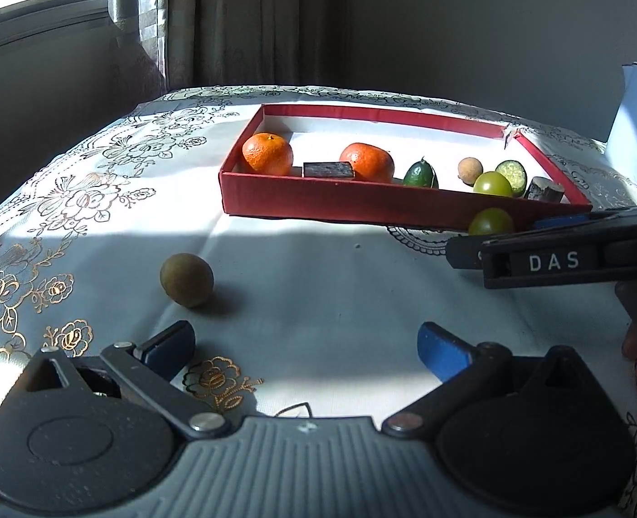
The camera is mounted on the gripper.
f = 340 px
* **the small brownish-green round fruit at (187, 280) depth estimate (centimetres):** 15.8
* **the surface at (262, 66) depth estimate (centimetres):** 80.0
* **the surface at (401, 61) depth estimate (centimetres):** 111.8
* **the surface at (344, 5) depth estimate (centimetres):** 104.0
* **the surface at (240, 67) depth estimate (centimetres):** 73.5
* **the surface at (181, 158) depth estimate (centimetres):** 31.5
